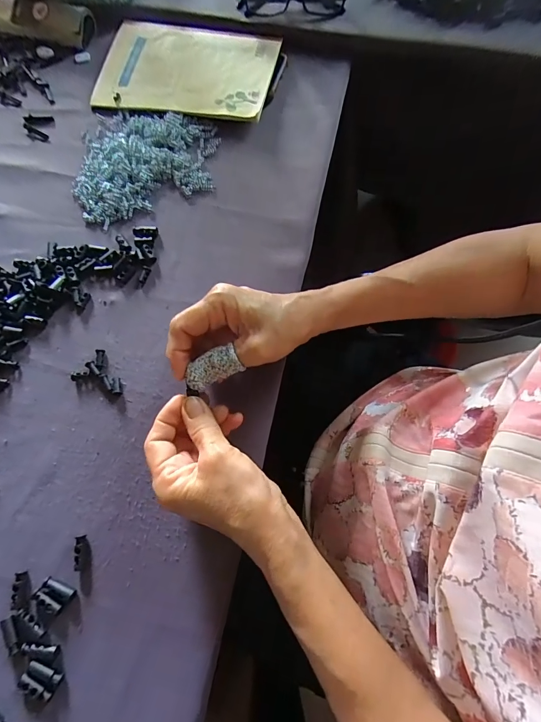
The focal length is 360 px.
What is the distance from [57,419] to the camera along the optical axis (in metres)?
0.31

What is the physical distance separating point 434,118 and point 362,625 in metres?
0.59

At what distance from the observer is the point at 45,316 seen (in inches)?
13.42

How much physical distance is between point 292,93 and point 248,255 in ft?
0.76

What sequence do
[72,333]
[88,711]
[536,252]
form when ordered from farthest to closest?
[72,333], [536,252], [88,711]

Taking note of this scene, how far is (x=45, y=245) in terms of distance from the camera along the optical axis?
37.1cm

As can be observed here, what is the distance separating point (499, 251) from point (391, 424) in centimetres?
16.9

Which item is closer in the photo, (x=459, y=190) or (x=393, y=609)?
(x=393, y=609)

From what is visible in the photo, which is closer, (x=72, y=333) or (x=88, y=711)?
(x=88, y=711)

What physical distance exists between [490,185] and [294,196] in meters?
0.41

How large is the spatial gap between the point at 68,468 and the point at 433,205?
690mm

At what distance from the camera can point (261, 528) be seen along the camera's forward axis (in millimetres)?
219

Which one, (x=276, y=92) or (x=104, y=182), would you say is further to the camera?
(x=276, y=92)

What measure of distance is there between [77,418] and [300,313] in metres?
0.21

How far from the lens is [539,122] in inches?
19.44

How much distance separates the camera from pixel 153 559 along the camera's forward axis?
27.5 centimetres

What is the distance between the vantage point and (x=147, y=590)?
0.884ft

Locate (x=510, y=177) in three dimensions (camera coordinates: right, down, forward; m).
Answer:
(0.385, -0.295, 0.586)

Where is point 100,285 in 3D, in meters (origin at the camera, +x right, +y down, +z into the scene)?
(-0.167, -0.073, 0.353)

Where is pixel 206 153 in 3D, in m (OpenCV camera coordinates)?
(-0.072, -0.232, 0.407)

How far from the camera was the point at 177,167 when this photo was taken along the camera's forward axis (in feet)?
1.30

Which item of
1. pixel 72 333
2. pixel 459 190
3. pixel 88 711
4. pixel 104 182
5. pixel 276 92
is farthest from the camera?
pixel 459 190

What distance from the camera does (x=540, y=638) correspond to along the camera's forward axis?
0.16m
